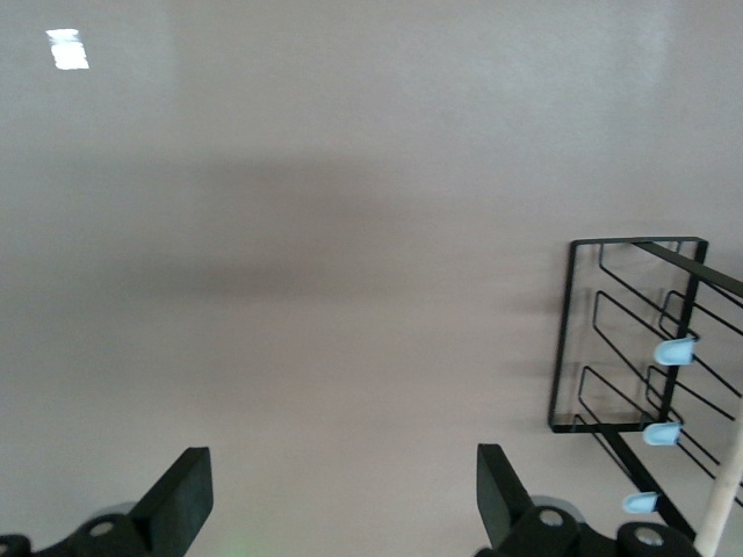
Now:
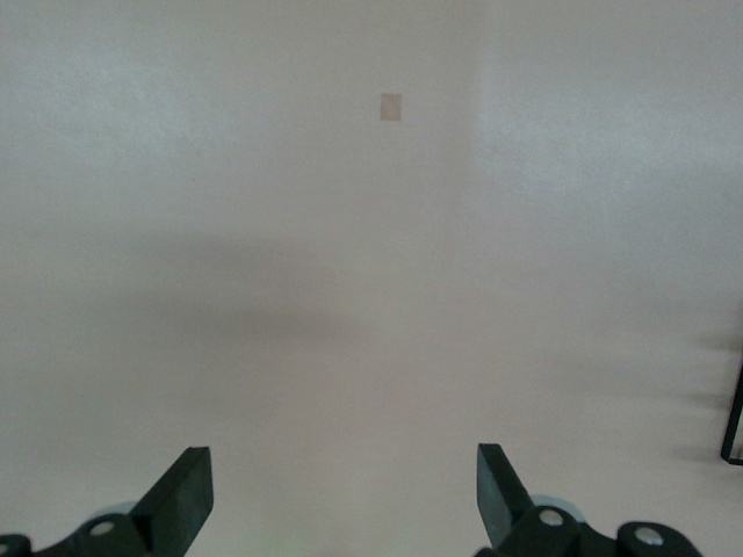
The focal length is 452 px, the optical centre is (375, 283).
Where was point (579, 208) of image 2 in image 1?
[342, 161]
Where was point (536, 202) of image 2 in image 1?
[288, 159]
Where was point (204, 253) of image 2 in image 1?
out of view
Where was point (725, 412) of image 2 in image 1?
[548, 379]
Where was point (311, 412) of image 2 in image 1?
[96, 421]
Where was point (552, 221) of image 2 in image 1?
[311, 180]
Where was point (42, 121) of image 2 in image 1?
out of view
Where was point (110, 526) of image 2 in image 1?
on the gripper
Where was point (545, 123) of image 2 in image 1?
[276, 55]
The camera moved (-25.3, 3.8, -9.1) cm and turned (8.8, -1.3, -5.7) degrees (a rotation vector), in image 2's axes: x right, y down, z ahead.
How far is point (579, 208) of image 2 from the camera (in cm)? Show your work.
Match in image 1: (342, 161)
Lens distortion: small
Corrected for the turn = (342, 161) rotated by (-8.8, 1.3, 5.7) degrees = (362, 231)
Disparity in x = 362 - 579 = -217 px
Pixels from centre = 362 - 375 = -13 px
Depth = (focal length · move right - pixels from centre · move ahead) / disparity = (452 · (-25.3) - (-13) · (-9.1)) / (-217) = (-11435.6 - 118.3) / (-217) = -11553.9 / (-217) = 53.2 cm
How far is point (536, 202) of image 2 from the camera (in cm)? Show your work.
Match in image 1: (288, 159)
Lens distortion: small
Corrected for the turn = (288, 159) rotated by (-8.8, 1.3, 5.7) degrees = (310, 224)
Disparity in x = 310 - 536 = -226 px
Pixels from centre = 310 - 375 = -65 px
Depth = (focal length · move right - pixels from centre · move ahead) / disparity = (452 · (-25.3) - (-65) · (-9.1)) / (-226) = (-11435.6 - 591.5) / (-226) = -12027.1 / (-226) = 53.2 cm
